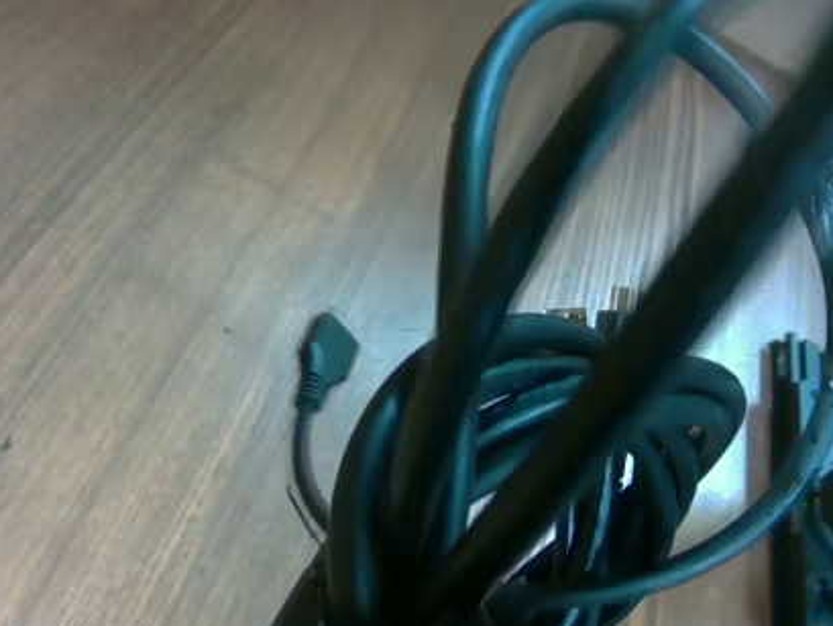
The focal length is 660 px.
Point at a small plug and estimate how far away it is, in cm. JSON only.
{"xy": [330, 347], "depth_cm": 39.6}
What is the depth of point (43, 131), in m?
0.40
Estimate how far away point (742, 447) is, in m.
0.47
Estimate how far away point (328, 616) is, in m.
0.08
